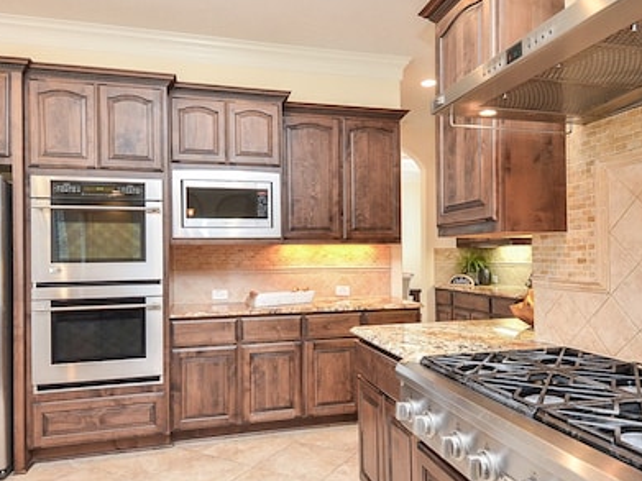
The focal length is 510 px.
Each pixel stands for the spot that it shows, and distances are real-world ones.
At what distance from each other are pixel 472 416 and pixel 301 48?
3.72 meters

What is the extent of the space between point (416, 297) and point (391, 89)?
310cm

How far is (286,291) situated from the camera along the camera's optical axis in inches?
167

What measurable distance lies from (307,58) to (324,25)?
0.50 m

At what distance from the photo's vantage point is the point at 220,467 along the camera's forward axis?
121 inches

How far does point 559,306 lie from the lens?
2.09m

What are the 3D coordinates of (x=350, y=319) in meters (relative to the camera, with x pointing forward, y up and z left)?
(3.77, -0.59, -0.22)

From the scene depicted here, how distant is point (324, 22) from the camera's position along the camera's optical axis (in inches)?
153

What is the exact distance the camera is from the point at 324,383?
3.71m

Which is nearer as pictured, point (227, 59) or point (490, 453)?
point (490, 453)

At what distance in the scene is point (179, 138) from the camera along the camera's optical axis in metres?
3.70

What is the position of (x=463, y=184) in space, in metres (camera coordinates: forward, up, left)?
(2.14, 0.23, -0.60)

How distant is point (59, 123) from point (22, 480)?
2.16 meters

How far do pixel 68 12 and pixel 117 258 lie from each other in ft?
5.80

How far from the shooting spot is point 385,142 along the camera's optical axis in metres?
4.23

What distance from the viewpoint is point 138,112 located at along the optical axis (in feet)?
11.5

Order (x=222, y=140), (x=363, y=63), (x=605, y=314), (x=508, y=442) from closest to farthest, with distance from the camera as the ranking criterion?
(x=508, y=442), (x=605, y=314), (x=222, y=140), (x=363, y=63)

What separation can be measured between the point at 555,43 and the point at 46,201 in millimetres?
3034

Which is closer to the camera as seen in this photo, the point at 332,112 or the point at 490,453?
the point at 490,453

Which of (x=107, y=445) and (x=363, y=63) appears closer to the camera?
(x=107, y=445)

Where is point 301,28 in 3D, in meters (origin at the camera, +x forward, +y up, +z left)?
(3.98, 1.57, 0.14)

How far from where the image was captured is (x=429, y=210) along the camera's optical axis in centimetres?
680

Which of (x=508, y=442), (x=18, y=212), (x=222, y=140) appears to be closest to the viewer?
(x=508, y=442)
